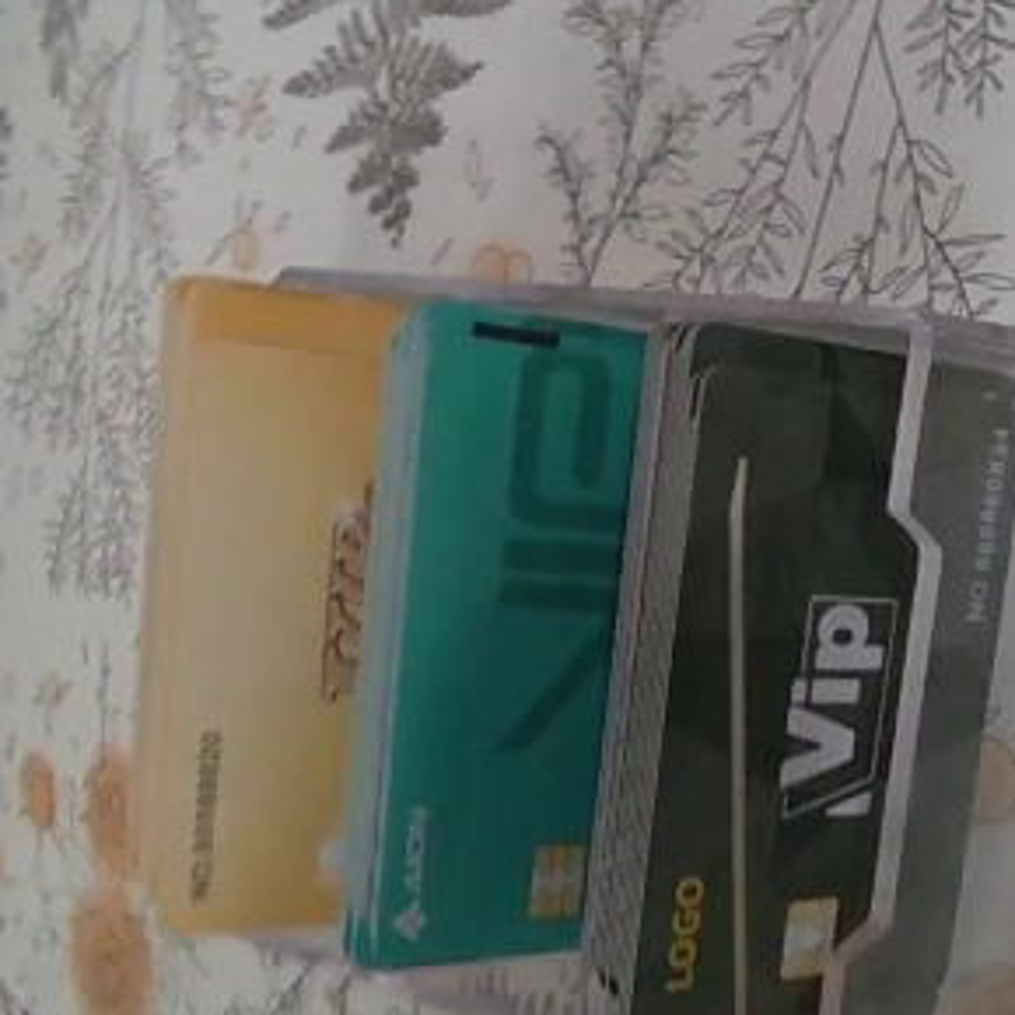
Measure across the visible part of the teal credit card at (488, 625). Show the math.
Physical span ≈ 9.0 cm
Opposite edges: (451, 962), (524, 311)
Span in pixels = sqrt((524 - 451)^2 + (962 - 311)^2) = 655 px
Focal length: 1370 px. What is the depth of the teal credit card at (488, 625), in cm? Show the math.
Distance from the camera = focal length * physical span / span in pixels = 1370 * 9.0 / 655 = 18.8 cm
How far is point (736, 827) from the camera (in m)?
0.174
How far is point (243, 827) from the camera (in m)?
0.197
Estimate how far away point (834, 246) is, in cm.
21.7
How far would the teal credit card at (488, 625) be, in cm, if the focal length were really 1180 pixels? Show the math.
Distance from the camera = focal length * physical span / span in pixels = 1180 * 9.0 / 655 = 16.2 cm
